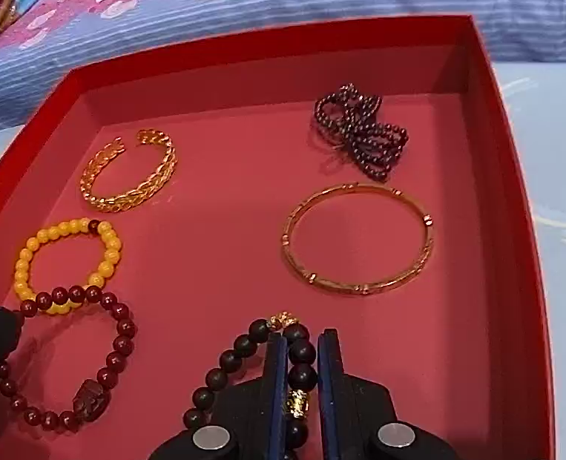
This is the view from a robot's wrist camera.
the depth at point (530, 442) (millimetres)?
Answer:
88 mm.
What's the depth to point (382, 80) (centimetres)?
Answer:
I'd say 23.1 cm.
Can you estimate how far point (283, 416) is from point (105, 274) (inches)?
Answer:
5.7 in or so.
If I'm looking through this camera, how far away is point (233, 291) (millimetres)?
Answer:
It's roughly 184 mm from the lens.
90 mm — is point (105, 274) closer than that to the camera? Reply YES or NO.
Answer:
NO
